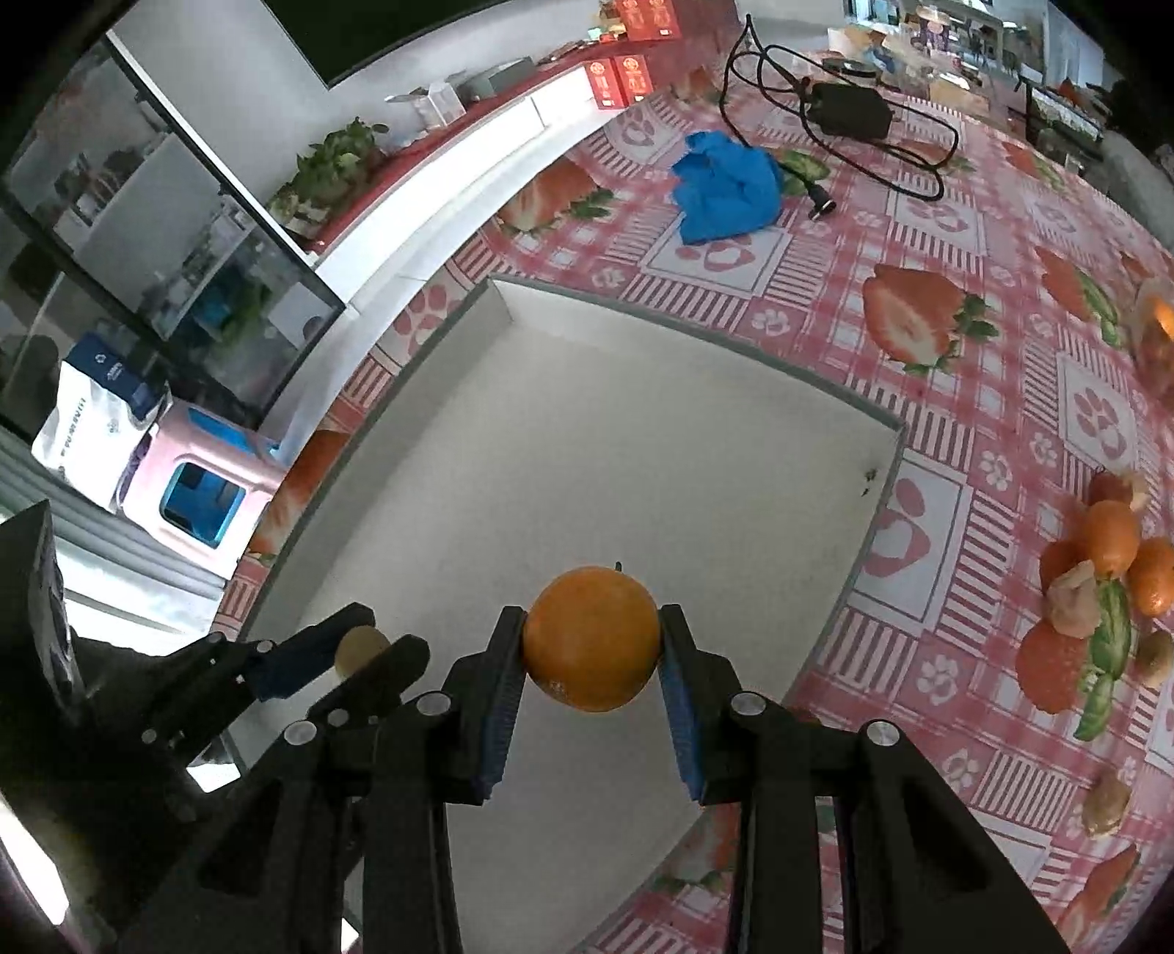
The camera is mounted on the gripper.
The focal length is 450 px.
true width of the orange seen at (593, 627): 3.2 cm
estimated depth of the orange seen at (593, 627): 9.8 cm
